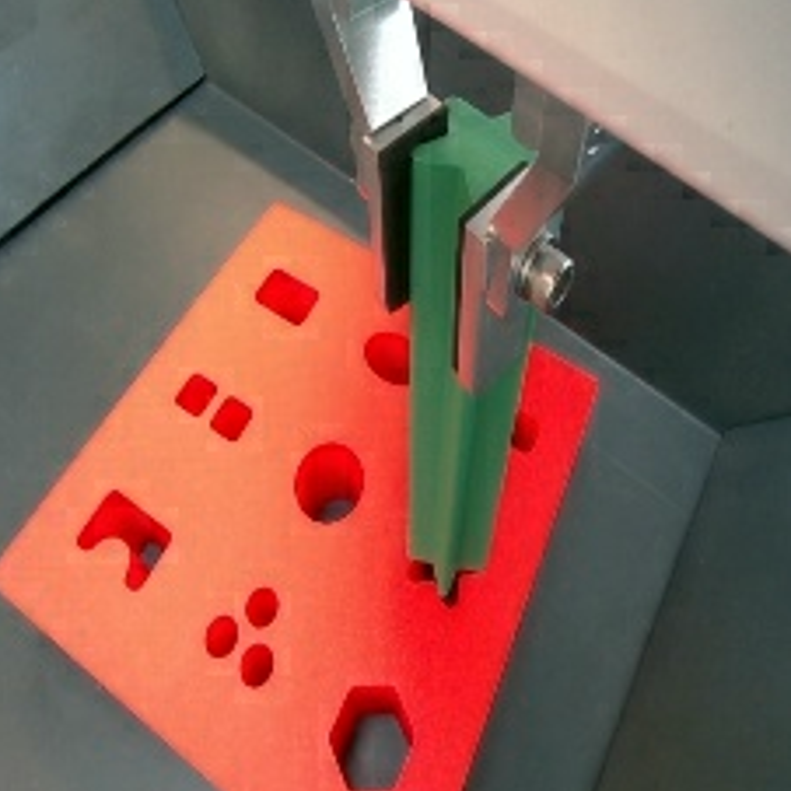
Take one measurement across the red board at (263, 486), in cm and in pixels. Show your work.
Real size ≈ 22.8 cm
Edge pixels: (131, 389), (506, 664)
Apparent size = √((506 − 131)² + (664 − 389)²) = 465 px
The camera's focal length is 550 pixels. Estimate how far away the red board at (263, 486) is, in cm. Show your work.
Depth = focal length × real size / apparent size = 550 × 22.8 / 465 = 27.0 cm
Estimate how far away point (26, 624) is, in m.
0.298
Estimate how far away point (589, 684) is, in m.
0.294
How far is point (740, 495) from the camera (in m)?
0.317
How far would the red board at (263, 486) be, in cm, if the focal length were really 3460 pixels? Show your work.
Depth = focal length × real size / apparent size = 3460 × 22.8 / 465 = 169.7 cm
